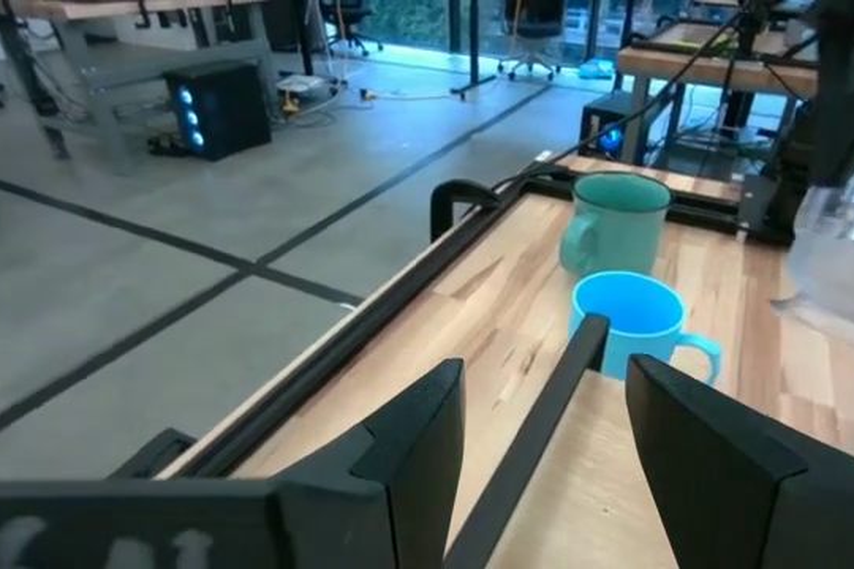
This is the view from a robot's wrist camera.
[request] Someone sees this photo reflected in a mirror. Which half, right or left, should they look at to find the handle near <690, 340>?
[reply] Left
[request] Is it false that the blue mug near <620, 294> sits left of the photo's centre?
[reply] Yes
